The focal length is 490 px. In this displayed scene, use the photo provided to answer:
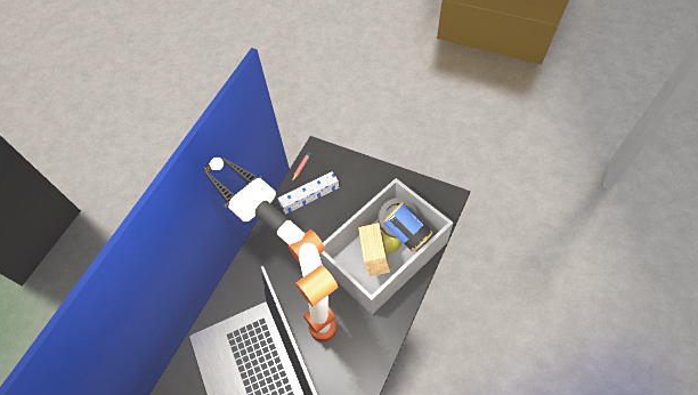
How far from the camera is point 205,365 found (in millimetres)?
1245

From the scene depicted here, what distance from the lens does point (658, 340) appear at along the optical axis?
6.768 feet

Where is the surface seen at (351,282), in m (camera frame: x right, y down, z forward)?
(0.007, 0.215, 1.243)

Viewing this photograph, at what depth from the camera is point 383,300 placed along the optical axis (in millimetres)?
1306

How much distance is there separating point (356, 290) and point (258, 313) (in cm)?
28.2

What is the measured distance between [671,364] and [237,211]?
1869 mm

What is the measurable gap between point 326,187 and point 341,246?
0.199 m

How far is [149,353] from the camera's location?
141.6 cm

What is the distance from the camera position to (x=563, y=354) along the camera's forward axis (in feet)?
6.715

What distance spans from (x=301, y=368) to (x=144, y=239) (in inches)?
20.56

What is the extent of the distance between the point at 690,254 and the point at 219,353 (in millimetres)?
2048

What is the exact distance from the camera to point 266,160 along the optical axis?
170.3 cm

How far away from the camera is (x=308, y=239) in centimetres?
104.6

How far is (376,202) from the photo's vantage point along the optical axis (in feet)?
4.507

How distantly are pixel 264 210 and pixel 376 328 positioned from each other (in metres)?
0.465

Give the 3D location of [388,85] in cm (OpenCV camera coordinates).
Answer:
(21.5, -62.6, 283.7)

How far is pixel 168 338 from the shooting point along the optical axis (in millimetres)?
1488

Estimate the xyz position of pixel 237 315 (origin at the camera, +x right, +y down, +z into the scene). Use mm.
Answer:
(-304, 324, 1313)
